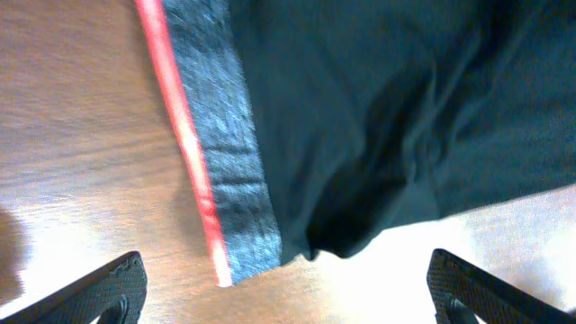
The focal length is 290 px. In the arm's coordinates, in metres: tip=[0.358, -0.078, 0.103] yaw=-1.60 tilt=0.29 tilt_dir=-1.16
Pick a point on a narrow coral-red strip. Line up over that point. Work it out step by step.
Narrow coral-red strip: at (184, 135)
Spot straight below the gripper: (243, 159)
Gap right in the image ~ -0.036 m
Gap up in the image ~ 0.020 m
Image right, in the arm's axes = (cos(yaw), sin(yaw)) = (cos(-1.60), sin(-1.60)) = (-0.029, -1.000)
Image up, in the arm's axes = (-sin(yaw), cos(yaw)) = (1.000, -0.029)
Move = gap right * image right + gap up * image up = -0.036 * (-0.029, -1.000) + 0.020 * (1.000, -0.029) = (0.021, 0.035) m
New position = tip + move = (0.358, -0.078) + (0.021, 0.035) = (0.379, -0.043) m
Length of the move = sqrt(0.021**2 + 0.035**2) = 0.041 m
Lined up before moving (within 0.02 m)? 0.041 >= 0.02, so no
